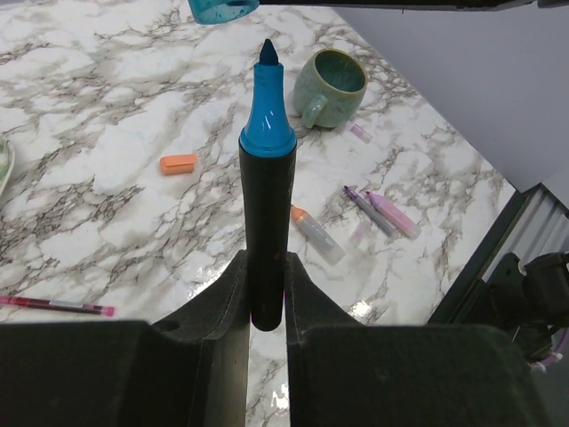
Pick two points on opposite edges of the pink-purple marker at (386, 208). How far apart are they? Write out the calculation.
Physical size ≈ 10.2 cm
Edges: (367, 191), (418, 236)
Apparent size = √((418 - 367)² + (236 - 191)²) = 68 px
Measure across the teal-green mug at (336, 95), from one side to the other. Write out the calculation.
Physical size ≈ 9.9 cm
Edges: (299, 76), (357, 106)
Apparent size = √((357 - 299)² + (106 - 76)²) = 65 px
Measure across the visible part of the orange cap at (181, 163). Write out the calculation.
Physical size ≈ 4.4 cm
Edges: (160, 166), (195, 162)
Apparent size = √((195 - 160)² + (166 - 162)²) = 35 px
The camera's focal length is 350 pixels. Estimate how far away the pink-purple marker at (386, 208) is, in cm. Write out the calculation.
Distance = focal length × physical size / apparent size = 350 × 10.2 / 68 = 52.5 cm
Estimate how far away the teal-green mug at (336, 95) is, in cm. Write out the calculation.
Distance = focal length × physical size / apparent size = 350 × 9.9 / 65 = 53.3 cm
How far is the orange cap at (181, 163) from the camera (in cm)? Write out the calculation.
Distance = focal length × physical size / apparent size = 350 × 4.4 / 35 = 44.0 cm
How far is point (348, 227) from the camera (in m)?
0.50
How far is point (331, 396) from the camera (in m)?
0.03
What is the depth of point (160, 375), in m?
0.05
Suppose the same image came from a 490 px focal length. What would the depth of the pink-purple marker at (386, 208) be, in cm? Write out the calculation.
Distance = focal length × physical size / apparent size = 490 × 10.2 / 68 = 73.5 cm
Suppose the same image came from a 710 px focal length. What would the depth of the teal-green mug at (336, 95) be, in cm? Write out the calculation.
Distance = focal length × physical size / apparent size = 710 × 9.9 / 65 = 108.1 cm
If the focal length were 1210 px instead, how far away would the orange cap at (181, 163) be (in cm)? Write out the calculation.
Distance = focal length × physical size / apparent size = 1210 × 4.4 / 35 = 152.1 cm
